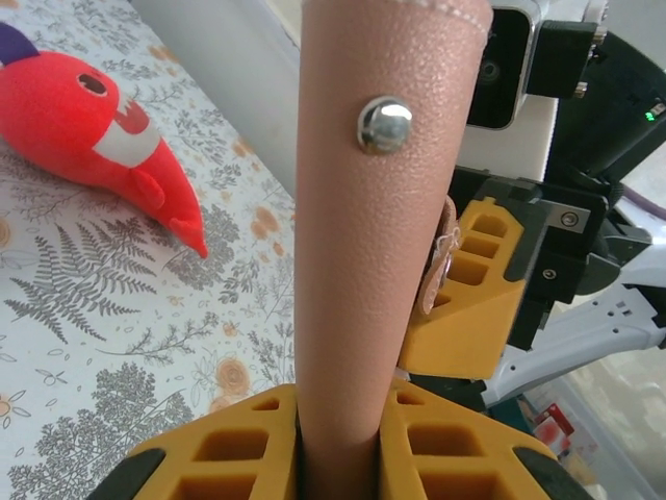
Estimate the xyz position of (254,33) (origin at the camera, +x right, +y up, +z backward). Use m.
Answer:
(-0.139, 0.404, -0.760)

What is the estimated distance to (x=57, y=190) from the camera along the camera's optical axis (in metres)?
0.366

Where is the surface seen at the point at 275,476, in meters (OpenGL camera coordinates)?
(-0.007, -0.031, -0.056)

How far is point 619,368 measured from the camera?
84.7 cm

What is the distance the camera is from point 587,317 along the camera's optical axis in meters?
0.437

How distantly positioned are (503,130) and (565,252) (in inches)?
2.21

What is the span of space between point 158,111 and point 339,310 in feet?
1.955

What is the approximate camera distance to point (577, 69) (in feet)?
0.443

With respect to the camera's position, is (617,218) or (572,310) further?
(572,310)

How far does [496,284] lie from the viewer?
0.374 ft

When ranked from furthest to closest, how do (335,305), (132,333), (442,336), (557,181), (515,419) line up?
(515,419) → (132,333) → (557,181) → (442,336) → (335,305)

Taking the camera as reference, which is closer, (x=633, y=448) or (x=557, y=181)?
(x=557, y=181)

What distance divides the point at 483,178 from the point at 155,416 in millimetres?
295

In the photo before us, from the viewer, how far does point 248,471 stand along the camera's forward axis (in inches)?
2.30

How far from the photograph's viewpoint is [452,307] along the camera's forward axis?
0.361 feet

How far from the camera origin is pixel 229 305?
0.451 m

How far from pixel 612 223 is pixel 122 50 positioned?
636mm

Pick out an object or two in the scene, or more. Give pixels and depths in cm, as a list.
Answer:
- leather (386, 208): 5.0 cm
